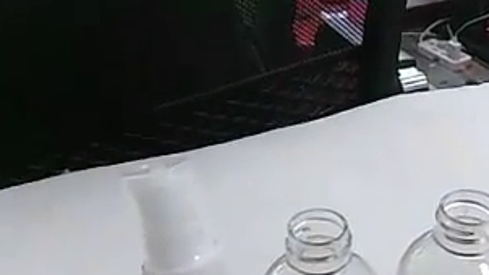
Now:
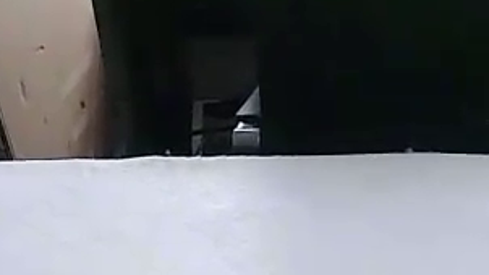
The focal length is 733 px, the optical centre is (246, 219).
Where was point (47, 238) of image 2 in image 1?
out of view
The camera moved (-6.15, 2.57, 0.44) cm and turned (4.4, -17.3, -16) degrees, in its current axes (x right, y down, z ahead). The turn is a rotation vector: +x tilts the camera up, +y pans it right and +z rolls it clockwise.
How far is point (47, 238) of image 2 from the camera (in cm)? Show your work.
Match in image 1: out of view, so can't triangulate
Depth ≈ 43.3 cm
